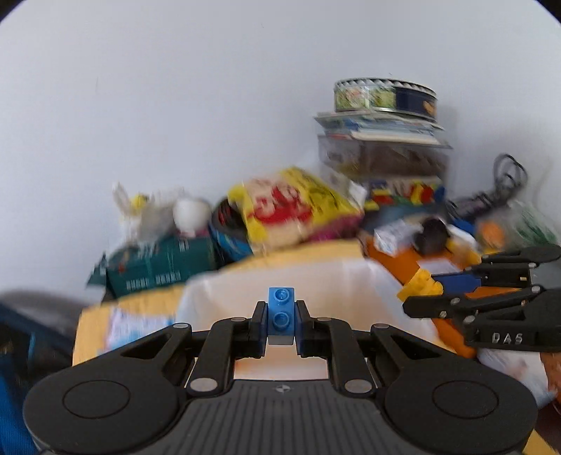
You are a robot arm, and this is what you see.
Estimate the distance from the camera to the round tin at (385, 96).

approximately 16.8 inches

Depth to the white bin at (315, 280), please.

approximately 14.3 inches

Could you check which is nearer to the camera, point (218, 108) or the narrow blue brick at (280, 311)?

the narrow blue brick at (280, 311)

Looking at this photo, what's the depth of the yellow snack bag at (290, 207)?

approximately 20.6 inches

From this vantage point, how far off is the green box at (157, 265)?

approximately 20.5 inches

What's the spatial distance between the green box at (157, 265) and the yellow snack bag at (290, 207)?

approximately 12.2 inches

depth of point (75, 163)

approximately 20.1 inches

